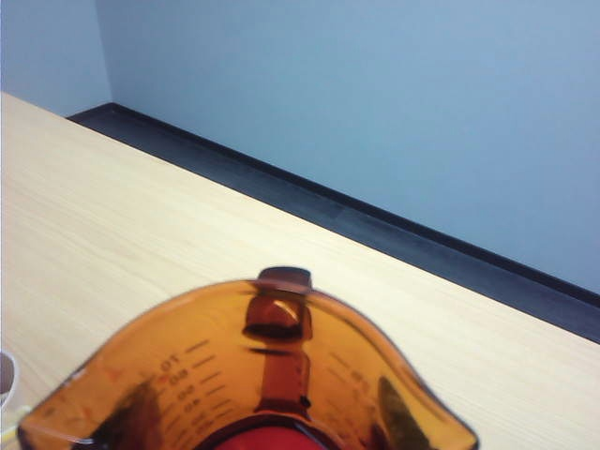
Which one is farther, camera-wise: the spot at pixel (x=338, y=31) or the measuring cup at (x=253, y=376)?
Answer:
the spot at pixel (x=338, y=31)
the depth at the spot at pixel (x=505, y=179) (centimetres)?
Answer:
157.6 centimetres
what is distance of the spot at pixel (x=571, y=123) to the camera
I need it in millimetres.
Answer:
1371 millimetres
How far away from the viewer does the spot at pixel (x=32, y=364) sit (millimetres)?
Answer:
388 millimetres
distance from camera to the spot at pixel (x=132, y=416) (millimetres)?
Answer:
82 millimetres
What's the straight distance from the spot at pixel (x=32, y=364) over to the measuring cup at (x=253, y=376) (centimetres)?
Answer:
38.4 centimetres
